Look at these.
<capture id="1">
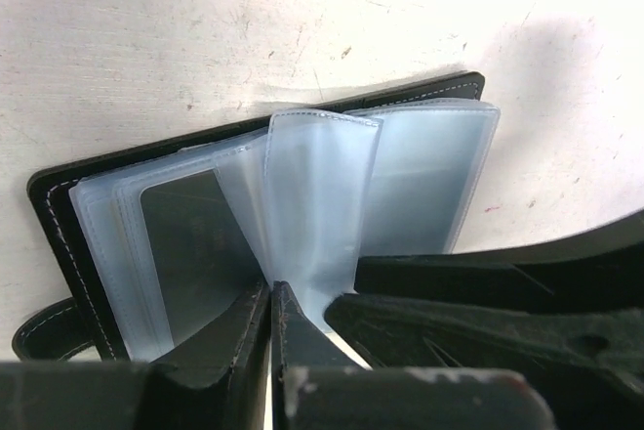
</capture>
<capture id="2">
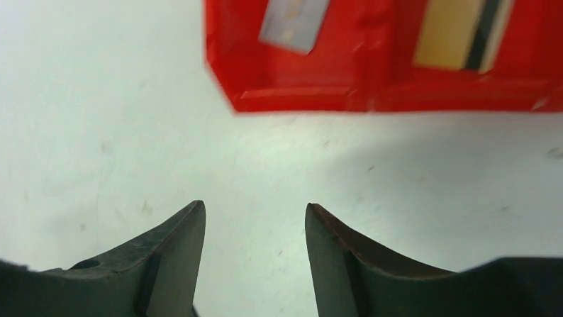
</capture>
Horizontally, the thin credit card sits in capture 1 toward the left.
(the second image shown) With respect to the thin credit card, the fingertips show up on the left side of the frame.
